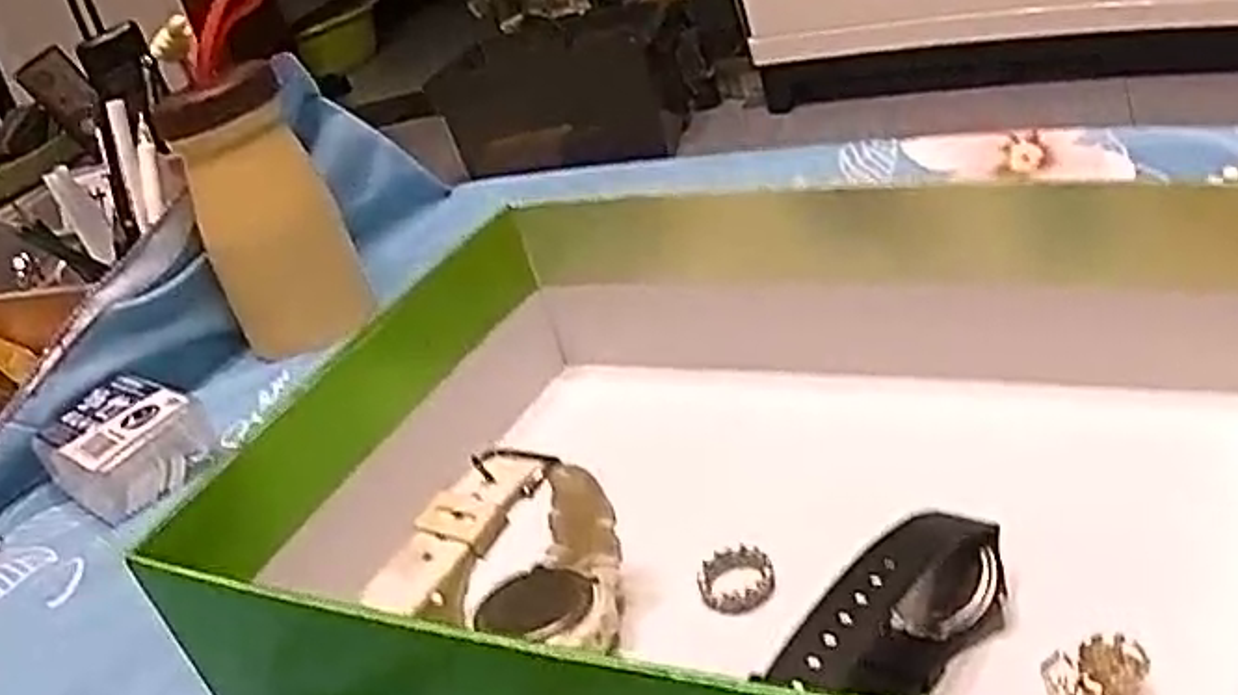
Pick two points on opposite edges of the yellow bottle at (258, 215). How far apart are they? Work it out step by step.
Physical size ≈ 6.4 cm
Edges: (203, 239), (326, 186)
Apparent size = sqrt((326 - 203)^2 + (239 - 186)^2) = 134 px
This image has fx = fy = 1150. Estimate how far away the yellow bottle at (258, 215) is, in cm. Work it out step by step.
Distance = focal length * physical size / apparent size = 1150 * 6.4 / 134 = 54.9 cm
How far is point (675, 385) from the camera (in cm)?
41.1
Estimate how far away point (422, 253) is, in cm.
61.0
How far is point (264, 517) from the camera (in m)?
0.33
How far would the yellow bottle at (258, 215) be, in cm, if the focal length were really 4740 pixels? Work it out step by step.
Distance = focal length * physical size / apparent size = 4740 * 6.4 / 134 = 226.4 cm
